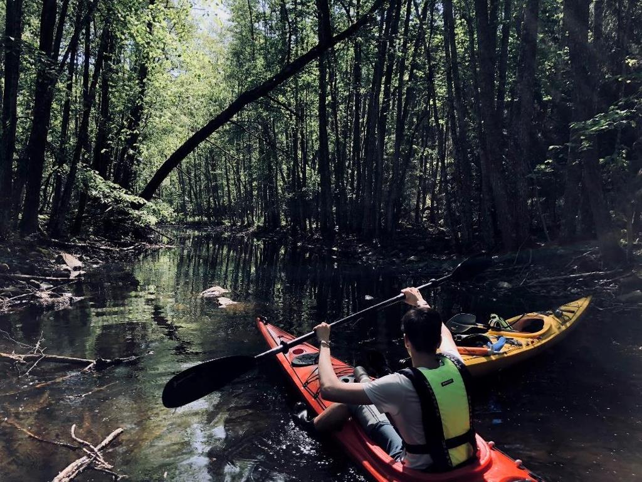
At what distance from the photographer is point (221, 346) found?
7.71 m

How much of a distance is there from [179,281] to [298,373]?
30.7 ft

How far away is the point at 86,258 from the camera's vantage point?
14898mm

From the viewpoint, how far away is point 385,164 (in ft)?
84.7

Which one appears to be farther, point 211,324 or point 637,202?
point 637,202

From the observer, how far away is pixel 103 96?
1620cm

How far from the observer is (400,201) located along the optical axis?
22.7 metres

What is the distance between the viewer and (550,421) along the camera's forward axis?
200 inches

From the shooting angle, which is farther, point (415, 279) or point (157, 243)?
point (157, 243)

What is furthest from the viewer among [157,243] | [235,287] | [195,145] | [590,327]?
[157,243]

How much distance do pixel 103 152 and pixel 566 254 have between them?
16383mm

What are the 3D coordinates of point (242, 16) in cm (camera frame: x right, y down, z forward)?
(-459, -1311, 2611)

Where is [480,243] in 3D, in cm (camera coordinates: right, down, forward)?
(572, 10, 1605)

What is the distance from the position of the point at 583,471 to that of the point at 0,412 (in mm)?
5934

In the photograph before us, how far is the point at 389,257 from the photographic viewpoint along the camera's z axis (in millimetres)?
18203

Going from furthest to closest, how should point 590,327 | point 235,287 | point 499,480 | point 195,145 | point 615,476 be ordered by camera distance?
point 235,287, point 195,145, point 590,327, point 615,476, point 499,480

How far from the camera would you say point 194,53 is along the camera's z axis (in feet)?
37.3

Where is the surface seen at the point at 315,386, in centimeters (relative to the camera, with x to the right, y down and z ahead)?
(-7, 166, 509)

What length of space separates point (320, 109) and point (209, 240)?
597 inches

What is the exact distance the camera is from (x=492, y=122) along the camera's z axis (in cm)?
1295

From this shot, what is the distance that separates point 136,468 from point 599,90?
52.0 ft

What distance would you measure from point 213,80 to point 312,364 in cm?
2732

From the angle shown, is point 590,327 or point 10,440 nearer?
point 10,440
